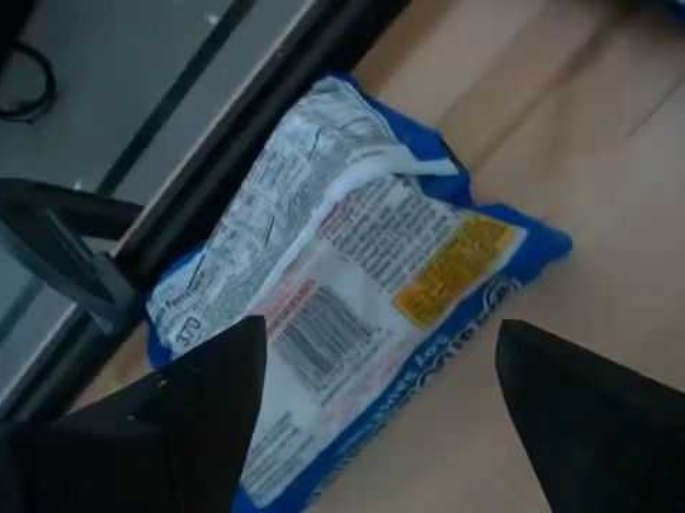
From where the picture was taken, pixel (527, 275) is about 13 centimetres away.
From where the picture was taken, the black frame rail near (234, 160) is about 18 centimetres away.
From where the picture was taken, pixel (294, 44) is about 17 centimetres away.
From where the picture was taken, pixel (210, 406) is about 7 centimetres away.
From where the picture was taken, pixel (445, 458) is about 15 centimetres away.
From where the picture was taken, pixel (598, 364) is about 8 centimetres away.
